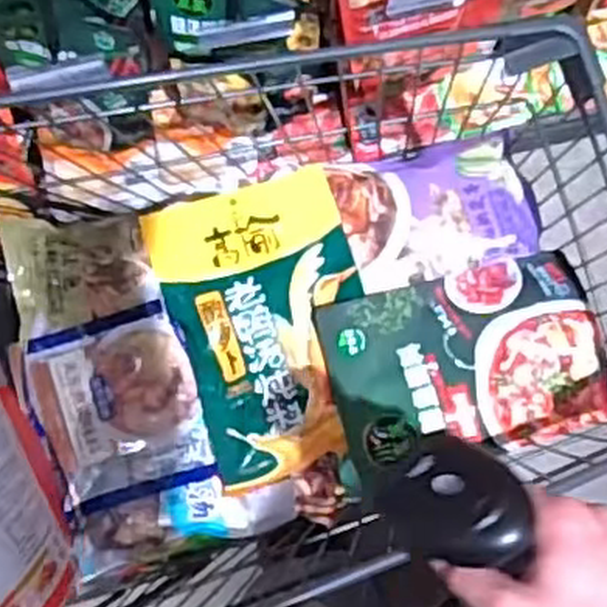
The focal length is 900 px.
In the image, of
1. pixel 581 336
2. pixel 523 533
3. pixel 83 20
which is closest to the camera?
pixel 523 533

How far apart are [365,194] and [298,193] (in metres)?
0.068

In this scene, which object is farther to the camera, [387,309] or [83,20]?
[83,20]

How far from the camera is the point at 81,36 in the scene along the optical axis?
3.177ft

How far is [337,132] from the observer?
130.2 centimetres

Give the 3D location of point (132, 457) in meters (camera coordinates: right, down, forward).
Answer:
(-0.166, 0.149, 0.859)

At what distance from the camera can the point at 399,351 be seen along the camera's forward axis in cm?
86.3

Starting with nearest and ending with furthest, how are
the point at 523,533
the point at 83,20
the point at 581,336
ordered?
the point at 523,533 < the point at 581,336 < the point at 83,20

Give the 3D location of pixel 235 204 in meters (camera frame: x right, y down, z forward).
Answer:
(-0.070, -0.100, 0.908)

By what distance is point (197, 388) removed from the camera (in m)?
0.869

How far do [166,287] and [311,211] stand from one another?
0.546 ft

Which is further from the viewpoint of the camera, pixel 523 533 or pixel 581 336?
pixel 581 336

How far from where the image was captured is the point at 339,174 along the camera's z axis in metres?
0.938

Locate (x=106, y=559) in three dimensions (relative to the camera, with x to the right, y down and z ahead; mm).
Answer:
(-191, 248, 854)

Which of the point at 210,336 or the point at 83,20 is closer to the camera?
the point at 210,336

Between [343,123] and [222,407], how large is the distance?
0.561 m

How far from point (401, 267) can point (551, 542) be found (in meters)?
0.473

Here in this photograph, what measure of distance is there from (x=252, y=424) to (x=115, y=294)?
189 millimetres

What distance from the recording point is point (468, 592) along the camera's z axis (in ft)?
1.473

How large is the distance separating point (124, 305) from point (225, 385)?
0.130 m

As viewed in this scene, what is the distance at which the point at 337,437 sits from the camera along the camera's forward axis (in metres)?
0.866

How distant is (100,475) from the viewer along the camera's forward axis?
86.3cm

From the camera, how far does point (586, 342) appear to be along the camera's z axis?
33.20 inches
